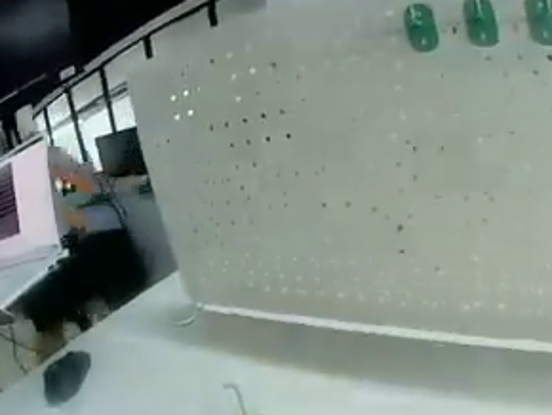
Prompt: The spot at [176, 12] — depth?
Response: 4180 mm

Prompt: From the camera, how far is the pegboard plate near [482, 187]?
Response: 317 mm

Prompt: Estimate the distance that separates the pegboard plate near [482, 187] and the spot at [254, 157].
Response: 240 mm

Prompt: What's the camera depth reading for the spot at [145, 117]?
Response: 524 mm

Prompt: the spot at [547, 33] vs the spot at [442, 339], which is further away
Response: the spot at [442, 339]

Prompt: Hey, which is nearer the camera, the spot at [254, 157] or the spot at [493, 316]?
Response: the spot at [493, 316]

